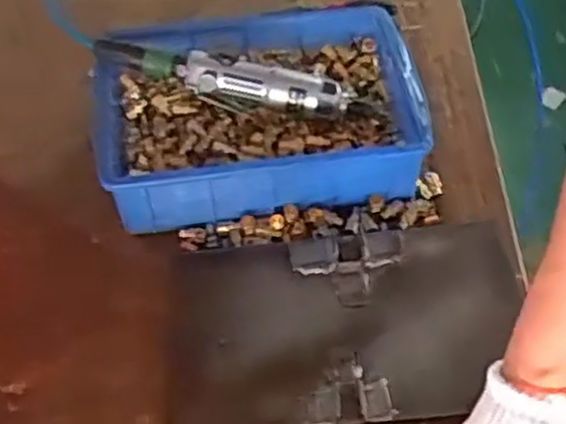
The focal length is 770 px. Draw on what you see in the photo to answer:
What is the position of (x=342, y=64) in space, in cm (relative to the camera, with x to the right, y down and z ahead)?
(6.1, -15.1, 78.9)

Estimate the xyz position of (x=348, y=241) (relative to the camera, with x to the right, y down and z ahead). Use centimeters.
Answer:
(5.9, 2.7, 69.0)

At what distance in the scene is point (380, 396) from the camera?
0.59 metres

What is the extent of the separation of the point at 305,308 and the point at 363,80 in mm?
251

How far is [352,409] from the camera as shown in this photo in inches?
23.10

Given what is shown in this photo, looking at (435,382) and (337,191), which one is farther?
(337,191)

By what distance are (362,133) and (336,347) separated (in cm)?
22.1

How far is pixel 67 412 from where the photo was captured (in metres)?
0.61

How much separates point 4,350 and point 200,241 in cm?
18.5

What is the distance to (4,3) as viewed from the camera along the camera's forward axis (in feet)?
3.37

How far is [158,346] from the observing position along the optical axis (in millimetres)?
640

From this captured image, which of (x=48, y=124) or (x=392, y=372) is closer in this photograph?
(x=392, y=372)

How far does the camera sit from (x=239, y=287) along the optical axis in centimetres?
66.4

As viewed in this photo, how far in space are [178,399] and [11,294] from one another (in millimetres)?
178

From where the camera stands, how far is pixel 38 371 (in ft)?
2.07

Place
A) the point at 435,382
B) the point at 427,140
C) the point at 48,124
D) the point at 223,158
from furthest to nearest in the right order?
1. the point at 48,124
2. the point at 223,158
3. the point at 427,140
4. the point at 435,382

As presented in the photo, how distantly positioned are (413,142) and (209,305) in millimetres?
227

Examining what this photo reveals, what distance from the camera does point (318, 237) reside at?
27.32 inches

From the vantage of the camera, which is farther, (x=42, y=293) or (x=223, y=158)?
(x=223, y=158)

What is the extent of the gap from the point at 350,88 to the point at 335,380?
0.30 meters

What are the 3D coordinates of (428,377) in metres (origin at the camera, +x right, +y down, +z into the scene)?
(0.116, 0.131, 0.606)

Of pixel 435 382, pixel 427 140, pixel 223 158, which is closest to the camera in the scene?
pixel 435 382

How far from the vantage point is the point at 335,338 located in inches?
24.67
